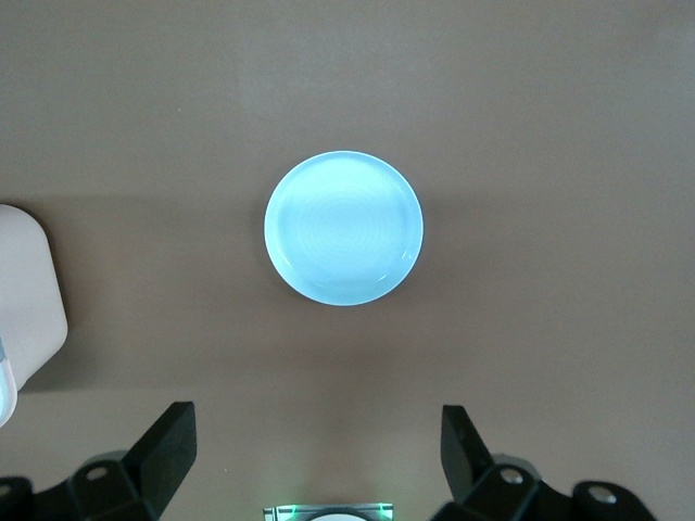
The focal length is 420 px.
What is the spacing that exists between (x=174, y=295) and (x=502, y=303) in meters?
0.417

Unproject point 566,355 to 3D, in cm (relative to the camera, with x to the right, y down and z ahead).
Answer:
(29.3, 12.7, 56.7)

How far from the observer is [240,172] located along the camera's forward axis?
48.2 centimetres

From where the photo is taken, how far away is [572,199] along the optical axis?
1.646 feet

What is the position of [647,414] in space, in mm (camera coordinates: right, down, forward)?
(429, 219, 600)

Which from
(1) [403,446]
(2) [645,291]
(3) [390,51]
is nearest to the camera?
(3) [390,51]

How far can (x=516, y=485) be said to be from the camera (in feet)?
0.329

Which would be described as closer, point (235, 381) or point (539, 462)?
point (235, 381)

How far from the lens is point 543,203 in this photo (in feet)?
1.649

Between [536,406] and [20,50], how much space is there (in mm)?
760

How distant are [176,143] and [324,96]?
0.174 m

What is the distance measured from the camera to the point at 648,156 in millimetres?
489

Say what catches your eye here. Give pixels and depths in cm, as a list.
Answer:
- light blue plate [344,229]: 50.1 cm
- white lidded box [27,287]: 44.1 cm

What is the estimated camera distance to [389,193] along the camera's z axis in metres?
0.488

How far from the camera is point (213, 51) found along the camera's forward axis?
1.455 ft

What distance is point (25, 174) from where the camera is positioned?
1.562 feet

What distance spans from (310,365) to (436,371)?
170 millimetres

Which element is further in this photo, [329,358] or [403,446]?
[403,446]
